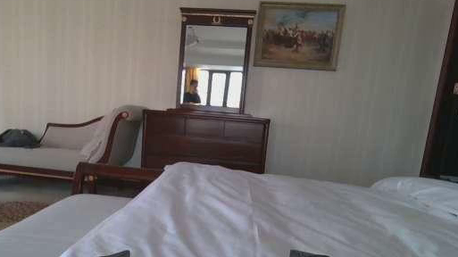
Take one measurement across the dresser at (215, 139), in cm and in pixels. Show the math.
Actual size ≈ 114.0 cm
Edges: (143, 137), (266, 142)
Size in the image = √((266 - 143)² + (142 - 137)²) = 123 px
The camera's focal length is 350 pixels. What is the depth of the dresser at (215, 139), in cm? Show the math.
Depth = focal length × actual size / size in the image = 350 × 114.0 / 123 = 324.4 cm
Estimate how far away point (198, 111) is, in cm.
355.5
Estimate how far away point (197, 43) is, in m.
3.535
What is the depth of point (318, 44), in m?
3.418
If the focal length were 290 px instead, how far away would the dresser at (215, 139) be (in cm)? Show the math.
Depth = focal length × actual size / size in the image = 290 × 114.0 / 123 = 268.8 cm
